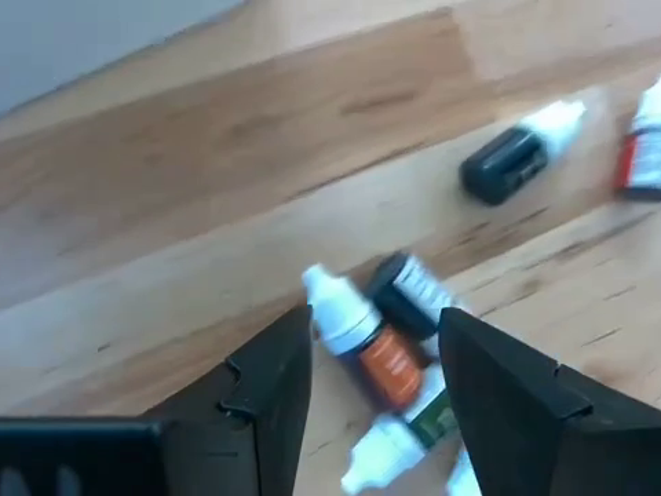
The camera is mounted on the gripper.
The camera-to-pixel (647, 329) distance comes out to 17.4 centimeters.
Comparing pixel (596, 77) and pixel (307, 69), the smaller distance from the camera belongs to pixel (307, 69).
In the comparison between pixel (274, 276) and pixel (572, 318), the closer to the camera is pixel (274, 276).
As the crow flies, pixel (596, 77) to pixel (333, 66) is 10.6 centimeters.
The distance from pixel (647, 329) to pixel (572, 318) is 3.7 centimeters.
